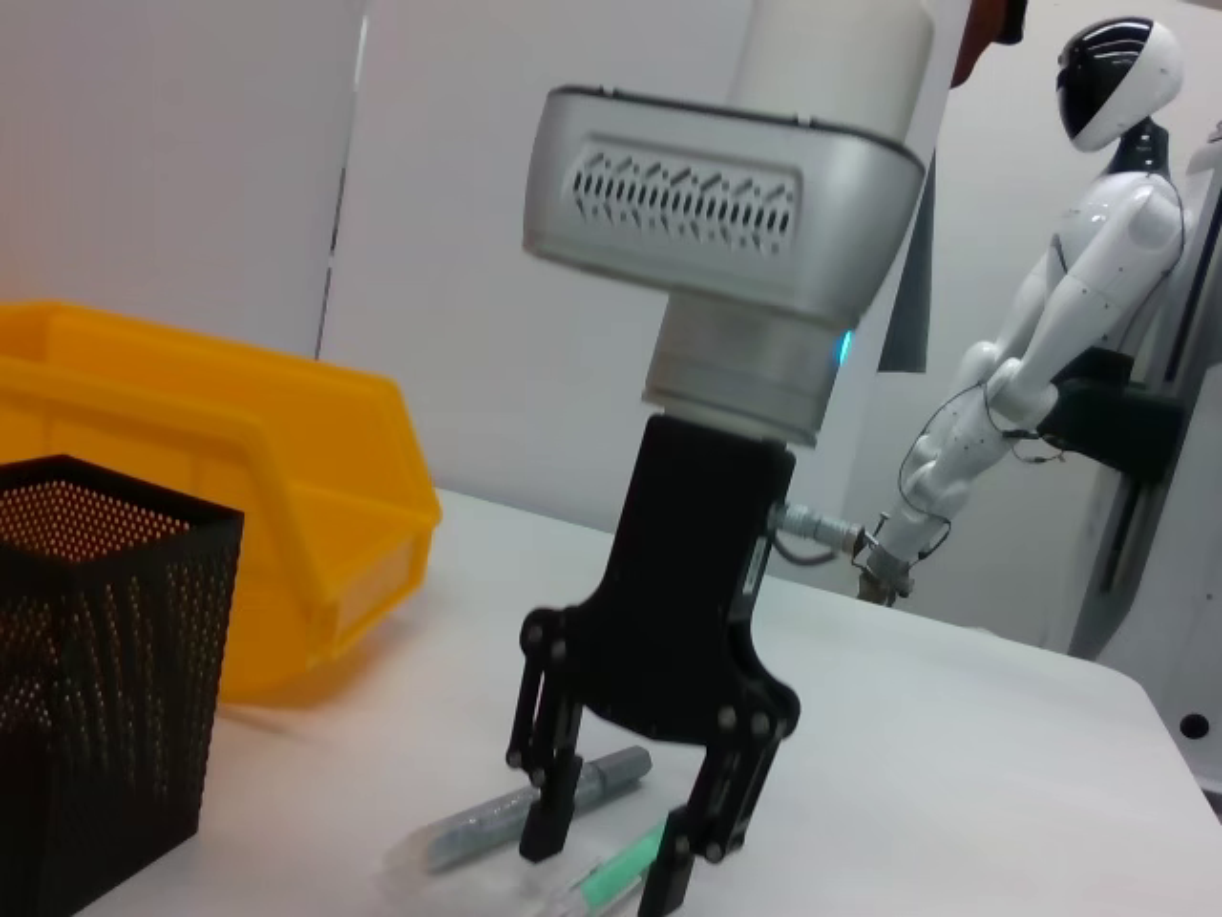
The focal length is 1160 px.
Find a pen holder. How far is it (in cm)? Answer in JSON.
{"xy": [96, 669], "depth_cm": 30.9}
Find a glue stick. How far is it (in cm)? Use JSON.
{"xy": [482, 830], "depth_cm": 39.6}
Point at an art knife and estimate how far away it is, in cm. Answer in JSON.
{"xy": [615, 879], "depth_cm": 37.9}
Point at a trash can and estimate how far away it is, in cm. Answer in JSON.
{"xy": [230, 449], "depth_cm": 43.2}
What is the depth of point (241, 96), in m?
0.701
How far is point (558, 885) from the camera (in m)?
0.390
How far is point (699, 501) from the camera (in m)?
0.320
